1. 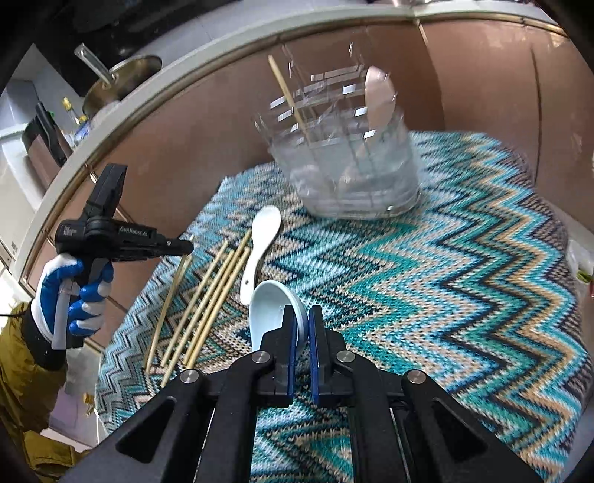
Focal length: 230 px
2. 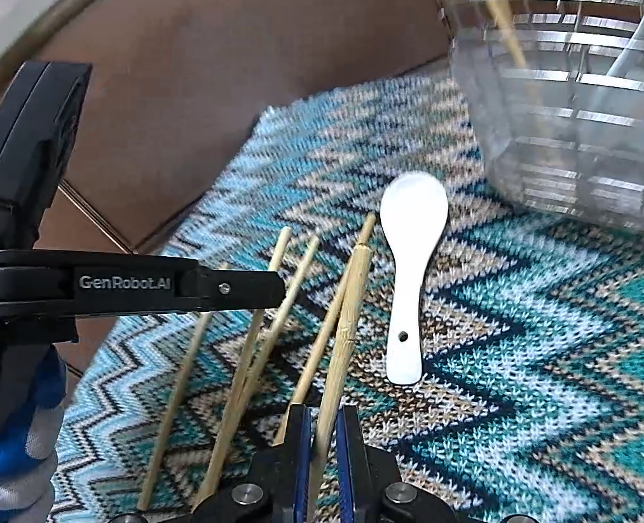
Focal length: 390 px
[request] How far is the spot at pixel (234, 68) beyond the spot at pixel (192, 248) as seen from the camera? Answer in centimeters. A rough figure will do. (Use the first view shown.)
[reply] 11
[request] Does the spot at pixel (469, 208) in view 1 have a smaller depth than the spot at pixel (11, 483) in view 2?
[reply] no
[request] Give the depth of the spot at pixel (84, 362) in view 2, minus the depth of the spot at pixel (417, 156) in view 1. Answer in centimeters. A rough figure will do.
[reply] 32
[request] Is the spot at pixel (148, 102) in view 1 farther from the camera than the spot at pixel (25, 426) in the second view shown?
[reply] yes
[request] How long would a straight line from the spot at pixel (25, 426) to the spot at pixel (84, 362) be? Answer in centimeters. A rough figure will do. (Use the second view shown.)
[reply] 59
